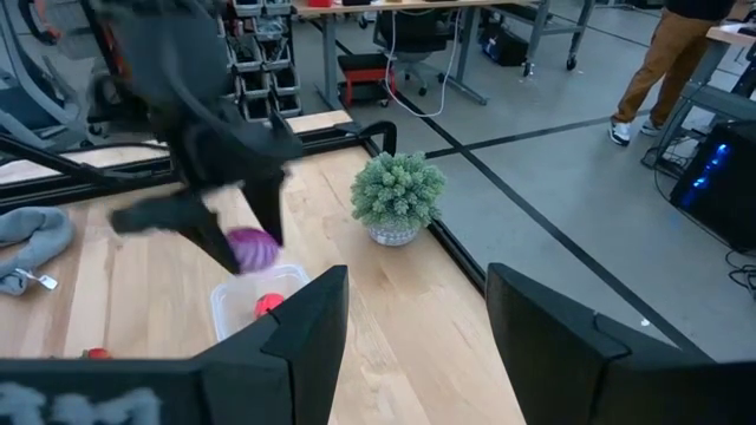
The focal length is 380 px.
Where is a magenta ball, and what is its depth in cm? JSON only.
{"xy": [253, 243], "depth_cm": 36.7}
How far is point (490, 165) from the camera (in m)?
2.39
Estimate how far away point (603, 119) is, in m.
2.95
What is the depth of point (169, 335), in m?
0.49
